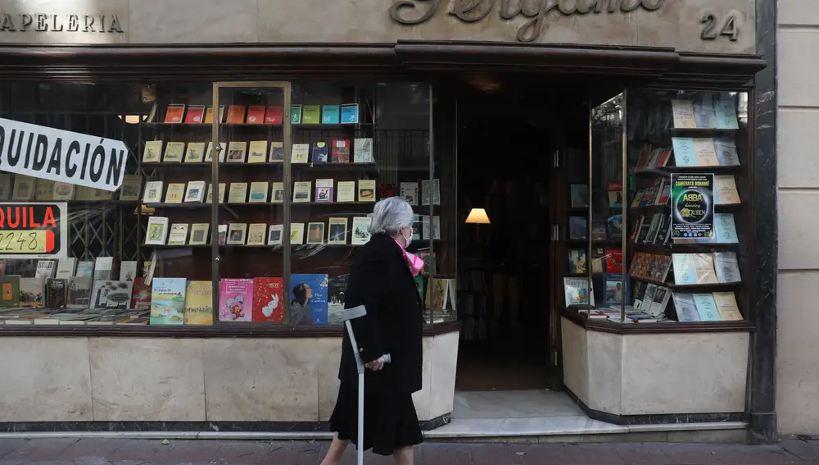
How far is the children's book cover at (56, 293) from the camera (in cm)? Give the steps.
Edges: (55, 278), (55, 308)
True size: about 30.6 cm
Size in the image = 308 - 278 = 30 px
Focal length: about 580 px
Depth = focal length * true size / size in the image = 580 * 30.6 / 30 = 591.6 cm
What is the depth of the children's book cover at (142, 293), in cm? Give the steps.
Edges: (142, 277), (140, 309)
True size: about 31.9 cm
Size in the image = sqrt((142 - 140)^2 + (309 - 277)^2) = 32 px
Depth = focal length * true size / size in the image = 580 * 31.9 / 32 = 578.2 cm
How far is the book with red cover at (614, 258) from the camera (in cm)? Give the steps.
Edges: (613, 247), (613, 273)
True size: about 25.7 cm
Size in the image = 273 - 247 = 26 px
Depth = focal length * true size / size in the image = 580 * 25.7 / 26 = 573.3 cm
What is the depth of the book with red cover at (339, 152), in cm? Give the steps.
Edges: (340, 139), (340, 163)
True size: about 23.8 cm
Size in the image = 163 - 139 = 24 px
Depth = focal length * true size / size in the image = 580 * 23.8 / 24 = 575.2 cm
